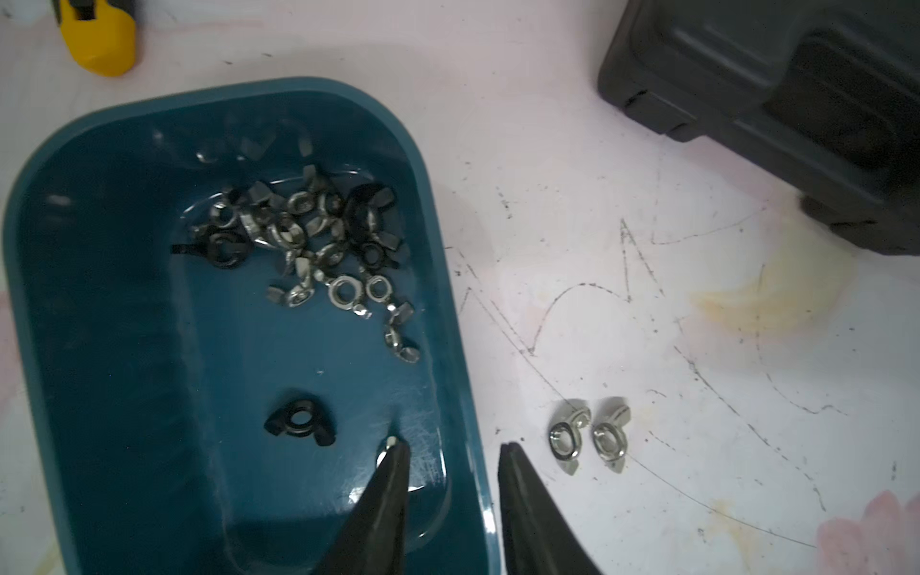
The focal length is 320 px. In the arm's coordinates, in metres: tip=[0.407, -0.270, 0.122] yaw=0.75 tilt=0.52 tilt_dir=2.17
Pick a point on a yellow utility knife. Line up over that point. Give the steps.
Yellow utility knife: at (97, 25)
Spot straight below the gripper: (441, 379)
Offset right in the image ~ -0.178 m
Offset up in the image ~ 0.180 m
Image right, in the arm's axes = (cos(yaw), sin(yaw)) = (cos(0.75), sin(0.75)) = (0.732, 0.682)
Image up, in the arm's axes = (-sin(yaw), cos(yaw)) = (-0.682, 0.732)
Move = offset right * image right + offset up * image up = -0.178 * (0.732, 0.682) + 0.180 * (-0.682, 0.732) = (-0.253, 0.010) m
Target = tip + move = (0.407, -0.270) + (-0.253, 0.010) = (0.154, -0.260) m
Distance to move = sqrt((-0.253)**2 + 0.010**2) = 0.253 m
Already lined up (within 0.02 m)? 0.253 >= 0.02, so no
